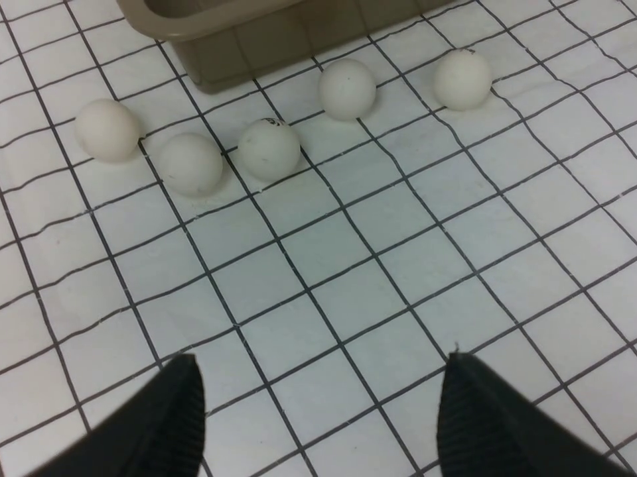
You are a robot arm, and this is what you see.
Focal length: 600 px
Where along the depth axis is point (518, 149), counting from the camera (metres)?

0.408

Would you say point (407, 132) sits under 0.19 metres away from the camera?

no

